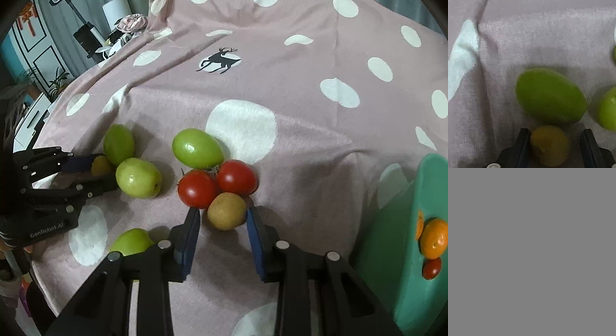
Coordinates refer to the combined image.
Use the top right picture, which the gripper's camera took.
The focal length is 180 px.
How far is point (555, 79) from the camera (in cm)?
11.6
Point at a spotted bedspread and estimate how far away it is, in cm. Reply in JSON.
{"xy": [558, 11], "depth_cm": 15.6}
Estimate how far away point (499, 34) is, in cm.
14.4
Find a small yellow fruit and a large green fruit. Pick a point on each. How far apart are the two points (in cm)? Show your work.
Small yellow fruit: at (549, 145), depth ~ 10.2 cm
Large green fruit: at (550, 96), depth ~ 11.1 cm
Gap across the image ~ 2.9 cm
Depth gap = 11.1 - 10.2 = 0.9 cm
Total distance = sqrt(gap across the image**2 + depth gap**2) = sqrt(2.9**2 + 0.9**2) = 3.0 cm
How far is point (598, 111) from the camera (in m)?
0.12
